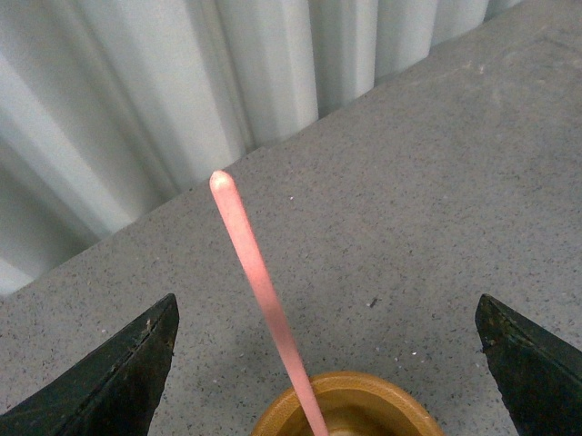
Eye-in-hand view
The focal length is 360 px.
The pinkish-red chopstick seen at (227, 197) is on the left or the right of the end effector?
left

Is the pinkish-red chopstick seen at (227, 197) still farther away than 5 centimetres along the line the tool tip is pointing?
no

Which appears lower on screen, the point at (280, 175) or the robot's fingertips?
the robot's fingertips

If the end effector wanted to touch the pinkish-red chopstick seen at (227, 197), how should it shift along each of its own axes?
left by 2.7 centimetres, up by 2.2 centimetres and forward by 2.1 centimetres

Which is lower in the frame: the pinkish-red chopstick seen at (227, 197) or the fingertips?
the fingertips

